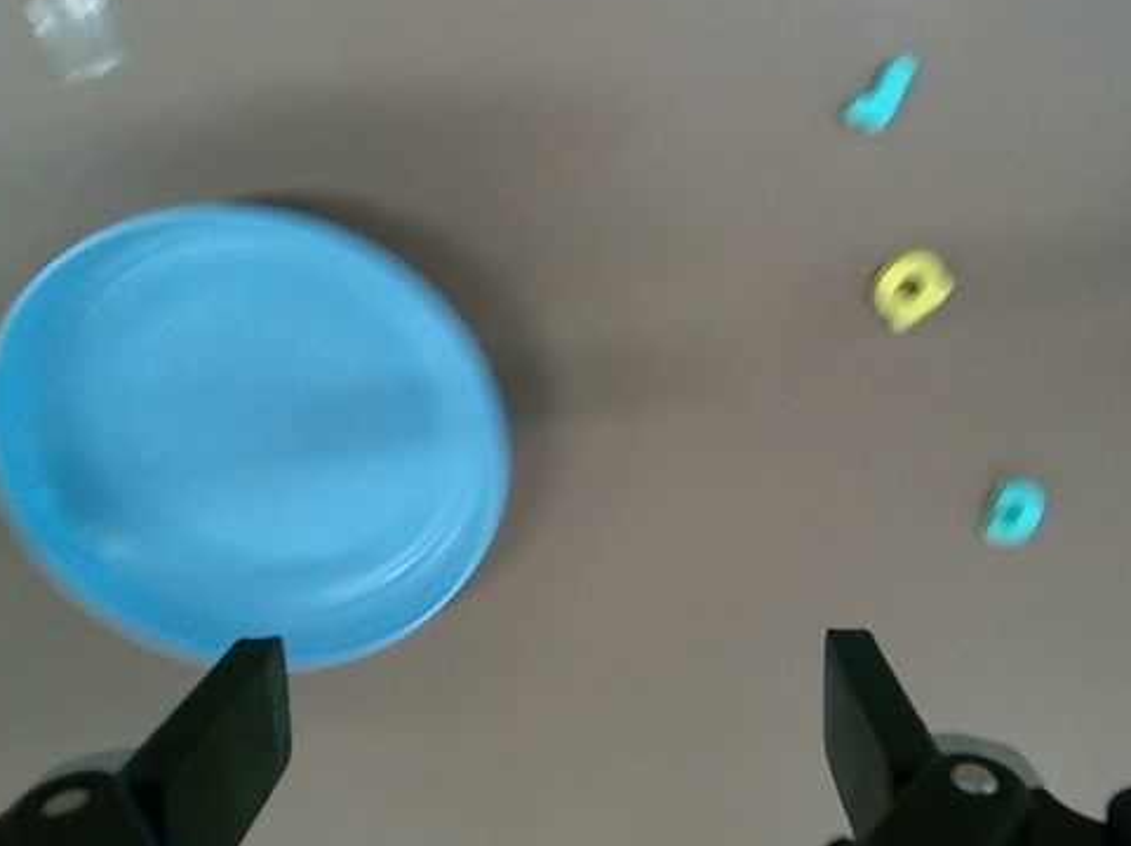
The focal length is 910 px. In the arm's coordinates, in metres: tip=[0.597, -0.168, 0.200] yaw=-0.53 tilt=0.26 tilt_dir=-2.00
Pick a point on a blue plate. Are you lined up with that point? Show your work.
Blue plate: pixel (243, 424)
Spot straight below the gripper: (576, 290)
Gap right in the picture ~ -0.137 m
Gap up in the picture ~ -0.050 m
Picture right, in the arm's axes = (cos(yaw), sin(yaw)) = (cos(-0.53), sin(-0.53)) = (0.863, -0.506)
Picture up, in the arm's axes = (-sin(yaw), cos(yaw)) = (0.506, 0.863)
Move = gap right * picture right + gap up * picture up = -0.137 * (0.863, -0.506) + (-0.050) * (0.506, 0.863) = (-0.144, 0.026) m
Goal = tip + move = (0.597, -0.168) + (-0.144, 0.026) = (0.453, -0.142) m
Distance to move = sqrt((-0.144)**2 + 0.026**2) = 0.146 m
Lined up (within 0.02 m)? 0.146 >= 0.02, so no
